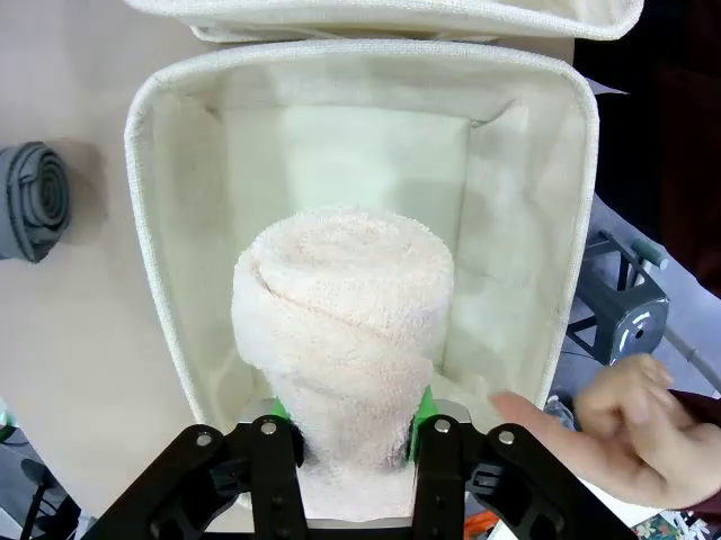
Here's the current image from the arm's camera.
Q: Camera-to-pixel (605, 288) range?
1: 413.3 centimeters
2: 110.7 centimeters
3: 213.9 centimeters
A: 2
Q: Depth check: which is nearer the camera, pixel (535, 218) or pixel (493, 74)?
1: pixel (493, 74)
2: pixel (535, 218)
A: 1
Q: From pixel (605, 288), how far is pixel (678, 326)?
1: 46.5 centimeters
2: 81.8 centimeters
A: 2
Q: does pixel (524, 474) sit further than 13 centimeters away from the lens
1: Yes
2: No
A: 2
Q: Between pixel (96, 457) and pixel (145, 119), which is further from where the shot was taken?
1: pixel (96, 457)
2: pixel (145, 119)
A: 1
